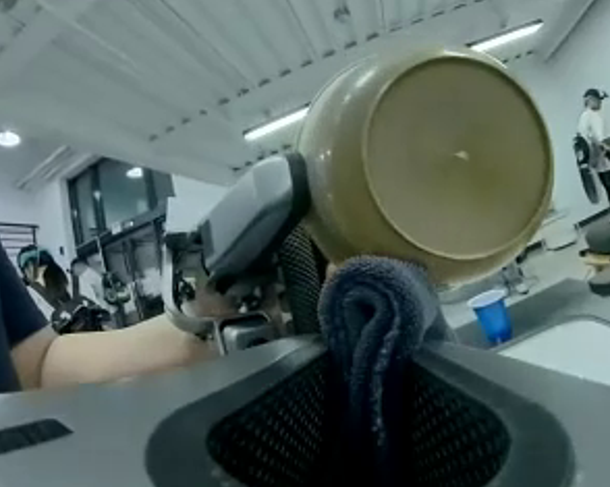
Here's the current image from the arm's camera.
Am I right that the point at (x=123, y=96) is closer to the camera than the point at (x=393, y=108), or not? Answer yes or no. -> No
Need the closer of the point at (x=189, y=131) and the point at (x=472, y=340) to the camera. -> The point at (x=472, y=340)
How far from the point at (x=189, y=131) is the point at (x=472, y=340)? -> 3.65 m
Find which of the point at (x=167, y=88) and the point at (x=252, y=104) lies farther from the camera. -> The point at (x=252, y=104)
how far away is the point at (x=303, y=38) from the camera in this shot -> 2.46 m
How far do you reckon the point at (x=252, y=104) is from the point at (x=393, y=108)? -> 3.49 m
